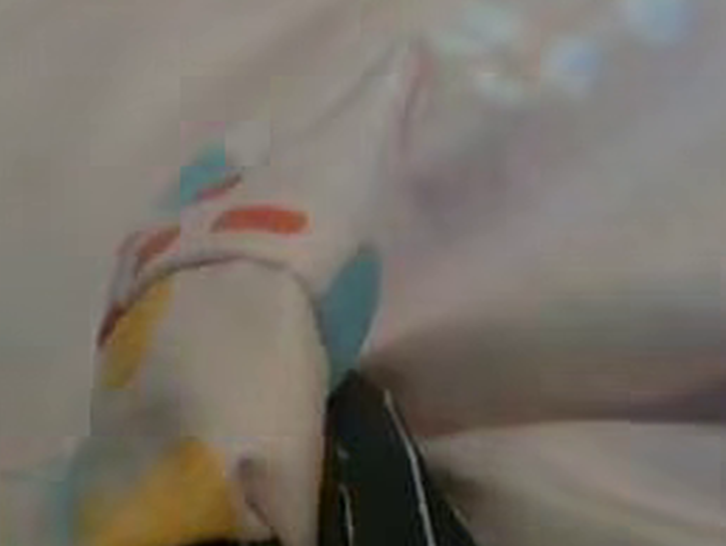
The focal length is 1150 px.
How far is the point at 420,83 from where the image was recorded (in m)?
0.113

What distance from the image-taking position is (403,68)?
108 mm

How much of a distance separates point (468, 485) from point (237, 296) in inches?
1.12

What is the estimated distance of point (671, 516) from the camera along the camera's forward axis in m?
0.097

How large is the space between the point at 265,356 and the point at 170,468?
0.037ft

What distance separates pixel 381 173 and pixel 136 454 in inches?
1.42

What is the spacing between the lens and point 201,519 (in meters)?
0.072

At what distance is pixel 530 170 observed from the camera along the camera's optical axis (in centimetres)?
11.7

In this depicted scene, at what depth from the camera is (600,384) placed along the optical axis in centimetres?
10.8

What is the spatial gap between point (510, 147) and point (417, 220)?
13 millimetres

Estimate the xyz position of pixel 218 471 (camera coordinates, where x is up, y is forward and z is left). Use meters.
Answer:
(-0.013, 0.073, 0.009)

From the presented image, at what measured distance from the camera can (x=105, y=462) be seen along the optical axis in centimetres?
7.7

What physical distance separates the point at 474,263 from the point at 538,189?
11mm

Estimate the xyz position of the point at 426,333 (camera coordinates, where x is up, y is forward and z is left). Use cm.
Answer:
(-0.5, 10.7, -0.5)

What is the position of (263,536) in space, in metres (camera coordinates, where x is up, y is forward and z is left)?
(-0.017, 0.074, 0.006)

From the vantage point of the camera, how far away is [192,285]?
0.089m

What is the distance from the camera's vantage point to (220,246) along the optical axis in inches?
3.63
